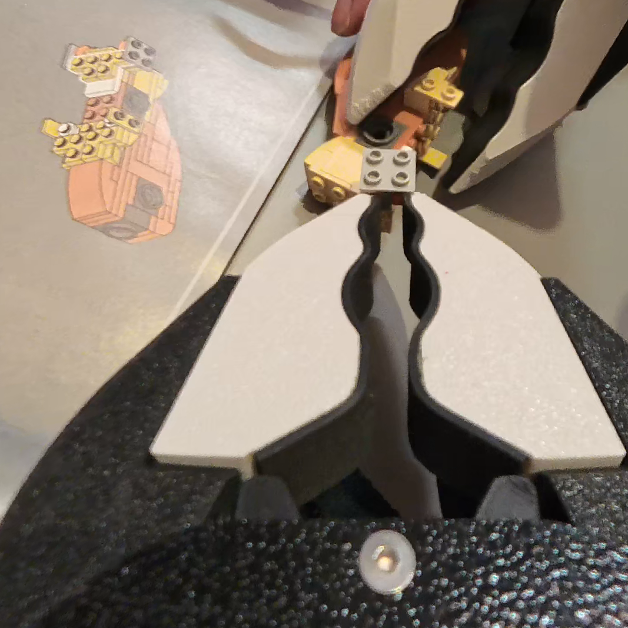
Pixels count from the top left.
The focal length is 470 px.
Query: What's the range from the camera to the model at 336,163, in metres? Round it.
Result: approx. 0.15 m
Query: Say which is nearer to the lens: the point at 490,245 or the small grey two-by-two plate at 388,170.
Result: the point at 490,245
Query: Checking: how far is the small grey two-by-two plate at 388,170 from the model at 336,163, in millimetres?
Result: approx. 27 mm
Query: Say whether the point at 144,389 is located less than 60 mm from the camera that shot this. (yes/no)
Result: no
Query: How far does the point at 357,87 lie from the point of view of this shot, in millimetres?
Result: approx. 144 mm
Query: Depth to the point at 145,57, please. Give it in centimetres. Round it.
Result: approx. 16 cm
